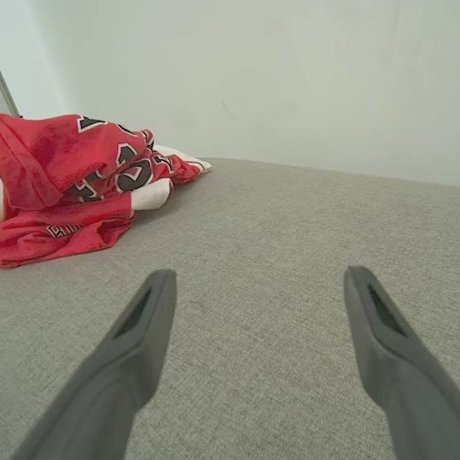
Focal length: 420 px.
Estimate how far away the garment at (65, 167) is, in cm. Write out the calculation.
Actual span ≈ 12.3 cm
Opposite edges: (60, 257), (69, 115)
Span in the image = sqrt((69 - 60)^2 + (257 - 115)^2) = 142 px
Distance from the camera = focal length * actual span / span in the image = 420 * 12.3 / 142 = 36.4 cm
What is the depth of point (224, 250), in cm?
31.9
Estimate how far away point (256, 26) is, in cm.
62.9
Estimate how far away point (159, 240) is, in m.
0.355
